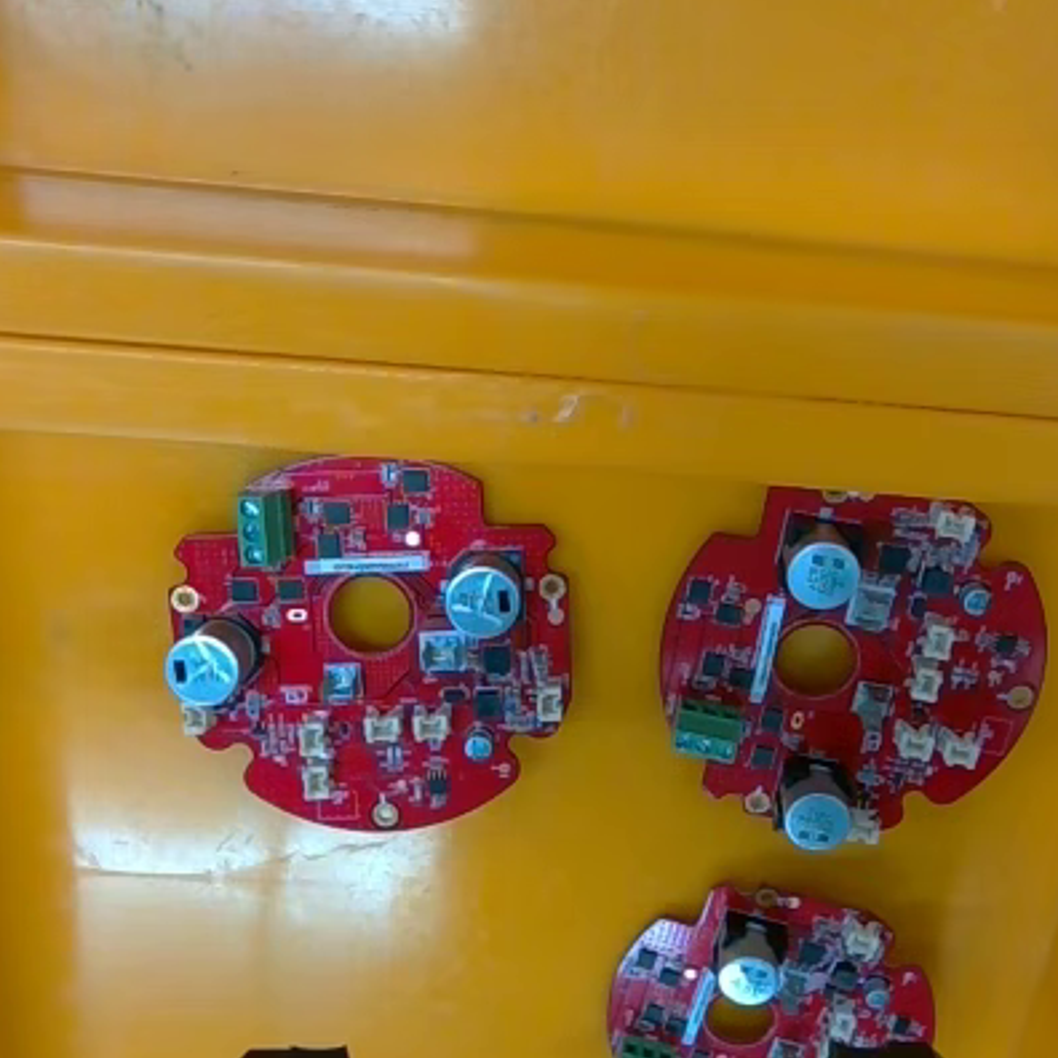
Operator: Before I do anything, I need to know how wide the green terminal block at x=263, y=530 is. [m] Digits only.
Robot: 0.011
